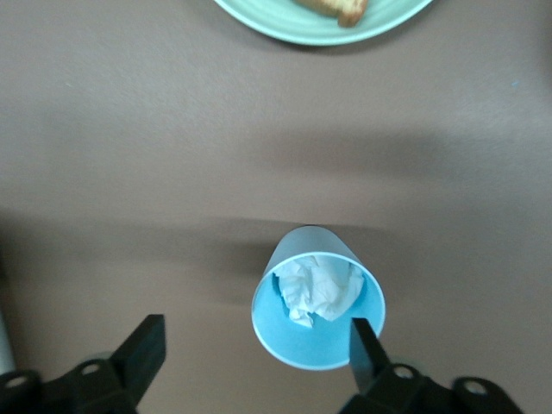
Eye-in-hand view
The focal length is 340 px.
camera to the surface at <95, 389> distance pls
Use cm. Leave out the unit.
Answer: 9.8
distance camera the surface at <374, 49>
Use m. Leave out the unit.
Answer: 0.231
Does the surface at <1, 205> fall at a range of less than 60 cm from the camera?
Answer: Yes
